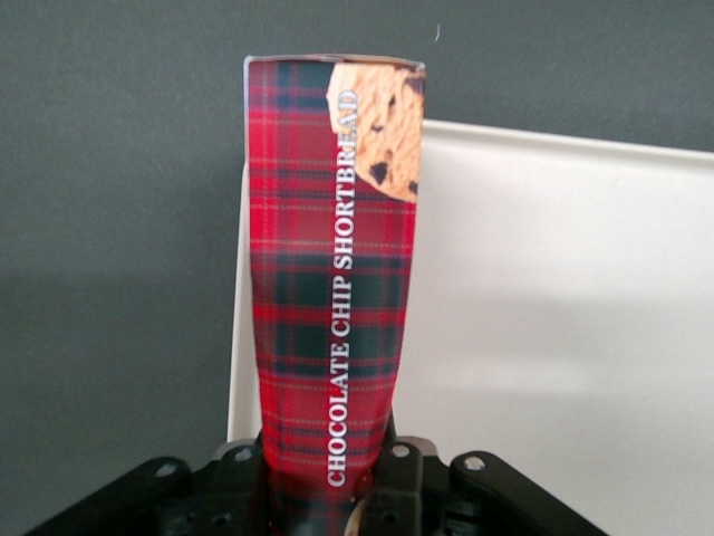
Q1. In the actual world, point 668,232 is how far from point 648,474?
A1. Roughly 139 millimeters in a straight line.

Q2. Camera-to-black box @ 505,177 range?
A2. This photo doesn't show any black box.

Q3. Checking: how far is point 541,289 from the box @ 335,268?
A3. Looks like 167 millimeters.

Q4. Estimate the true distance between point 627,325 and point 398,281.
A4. About 193 millimeters, straight-line.

